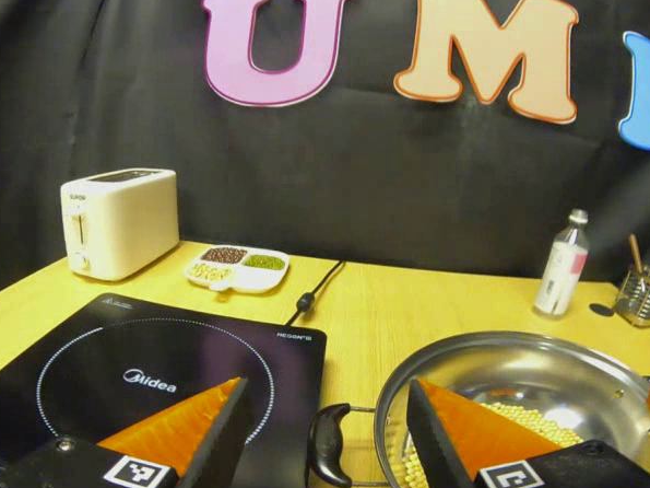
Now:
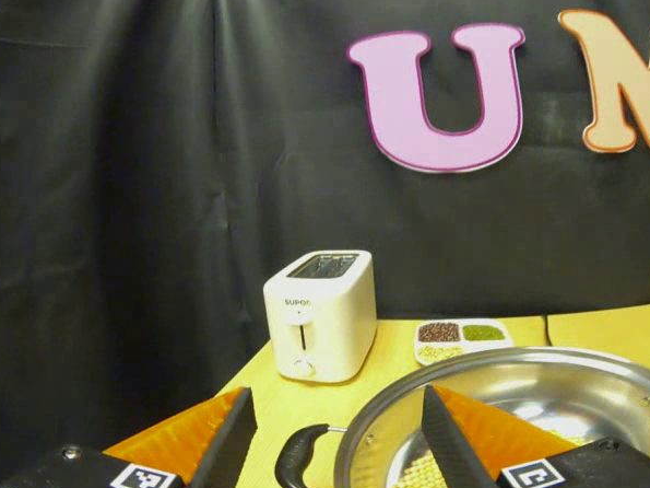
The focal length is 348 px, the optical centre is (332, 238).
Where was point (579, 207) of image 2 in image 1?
[389, 151]
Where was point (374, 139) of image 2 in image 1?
[205, 74]
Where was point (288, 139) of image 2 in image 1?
[138, 74]
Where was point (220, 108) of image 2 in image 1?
[94, 47]
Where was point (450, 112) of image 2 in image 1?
[275, 53]
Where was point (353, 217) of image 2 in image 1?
[177, 142]
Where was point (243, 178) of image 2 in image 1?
[95, 106]
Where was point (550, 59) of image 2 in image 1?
[386, 11]
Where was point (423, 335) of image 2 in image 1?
[207, 255]
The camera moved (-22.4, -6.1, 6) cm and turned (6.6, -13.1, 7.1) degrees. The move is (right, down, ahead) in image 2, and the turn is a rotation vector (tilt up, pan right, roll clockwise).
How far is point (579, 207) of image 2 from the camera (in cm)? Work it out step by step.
Same point in image 1: (389, 151)
Lens distortion: too large to triangulate
Depth by eye: about 50.2 cm
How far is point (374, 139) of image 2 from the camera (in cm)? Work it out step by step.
Same point in image 1: (205, 74)
Lens distortion: too large to triangulate
Depth by eye: about 60.7 cm
